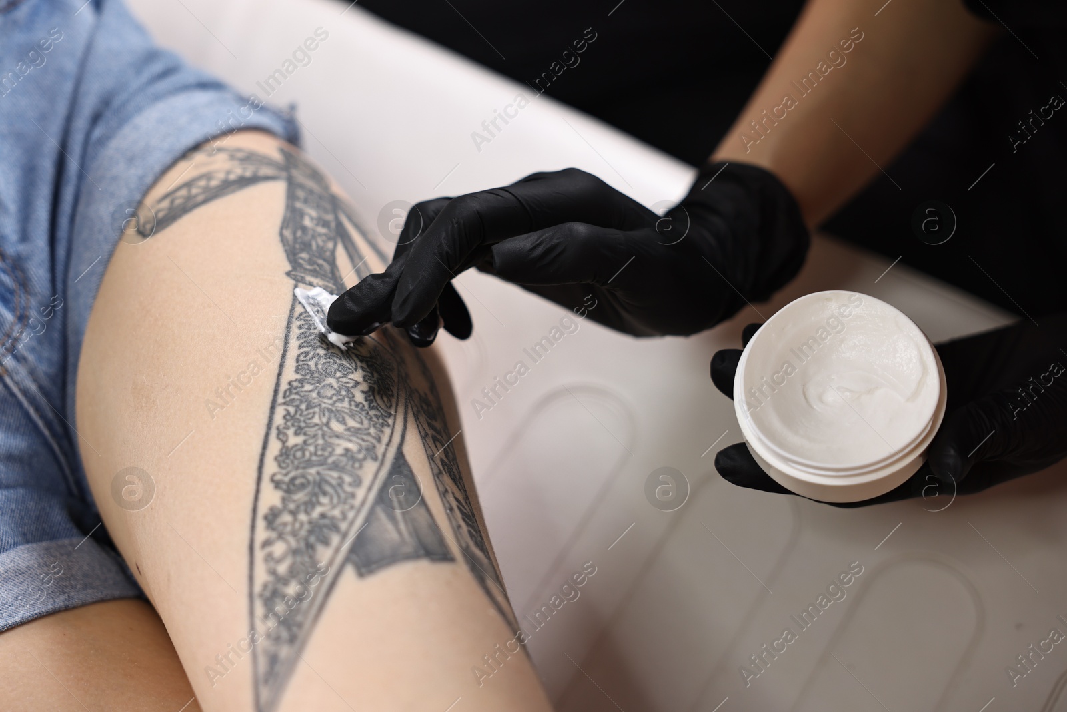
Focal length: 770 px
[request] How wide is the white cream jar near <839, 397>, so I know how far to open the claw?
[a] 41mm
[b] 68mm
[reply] [b] 68mm
